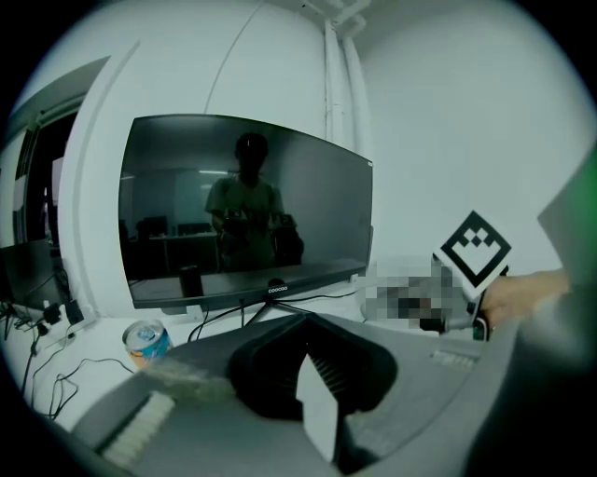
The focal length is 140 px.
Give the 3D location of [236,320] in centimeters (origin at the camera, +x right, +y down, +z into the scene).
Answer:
(-16.7, 20.3, 31.4)

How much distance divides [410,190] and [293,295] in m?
0.762

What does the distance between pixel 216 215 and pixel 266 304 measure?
26.2 centimetres

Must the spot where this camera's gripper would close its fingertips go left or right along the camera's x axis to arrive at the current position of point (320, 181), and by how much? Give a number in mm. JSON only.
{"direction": "right", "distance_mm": 35}

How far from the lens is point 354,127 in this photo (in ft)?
2.066

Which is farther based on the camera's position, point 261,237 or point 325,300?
point 325,300

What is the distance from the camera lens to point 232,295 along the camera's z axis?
250 millimetres

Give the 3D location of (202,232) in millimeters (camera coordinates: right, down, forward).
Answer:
(-171, -15, 214)

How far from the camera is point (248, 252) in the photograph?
0.845 feet

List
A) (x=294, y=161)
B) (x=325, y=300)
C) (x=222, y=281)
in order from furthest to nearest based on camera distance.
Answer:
(x=325, y=300), (x=294, y=161), (x=222, y=281)

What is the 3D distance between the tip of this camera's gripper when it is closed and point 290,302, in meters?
0.339

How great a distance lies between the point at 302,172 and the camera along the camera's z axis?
28.7cm

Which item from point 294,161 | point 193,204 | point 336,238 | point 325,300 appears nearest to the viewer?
point 193,204

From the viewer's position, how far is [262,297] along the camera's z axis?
36.8cm

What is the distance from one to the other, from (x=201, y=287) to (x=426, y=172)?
0.957 meters

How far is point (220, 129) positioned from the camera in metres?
0.197

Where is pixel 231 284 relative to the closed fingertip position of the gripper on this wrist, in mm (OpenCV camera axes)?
(-143, 31, 139)

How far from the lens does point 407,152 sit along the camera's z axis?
582 mm

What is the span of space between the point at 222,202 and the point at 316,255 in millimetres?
231

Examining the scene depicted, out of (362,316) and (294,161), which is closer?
(294,161)

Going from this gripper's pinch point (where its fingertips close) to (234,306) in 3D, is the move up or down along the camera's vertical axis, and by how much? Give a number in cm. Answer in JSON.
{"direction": "down", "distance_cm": 12.4}

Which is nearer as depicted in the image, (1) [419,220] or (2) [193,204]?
(2) [193,204]

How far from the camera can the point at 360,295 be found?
47.4cm

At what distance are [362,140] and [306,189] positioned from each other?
23.42 inches

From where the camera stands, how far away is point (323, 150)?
30.2 cm

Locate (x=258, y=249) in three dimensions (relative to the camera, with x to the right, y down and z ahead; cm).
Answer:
(-8.4, 1.6, 26.7)

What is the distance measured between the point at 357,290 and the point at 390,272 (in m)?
0.347
